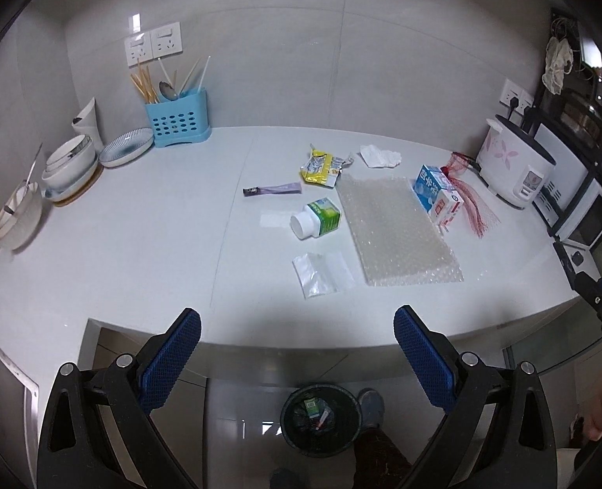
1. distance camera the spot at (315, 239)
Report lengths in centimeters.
Around 36.4 cm.
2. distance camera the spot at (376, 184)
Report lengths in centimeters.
Around 46.1 cm.
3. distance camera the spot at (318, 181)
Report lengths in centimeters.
Around 43.6 cm.
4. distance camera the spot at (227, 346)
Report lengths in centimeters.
Around 26.3 cm.
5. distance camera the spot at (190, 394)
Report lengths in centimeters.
Around 64.8 cm.
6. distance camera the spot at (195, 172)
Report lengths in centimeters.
Around 45.6 cm.
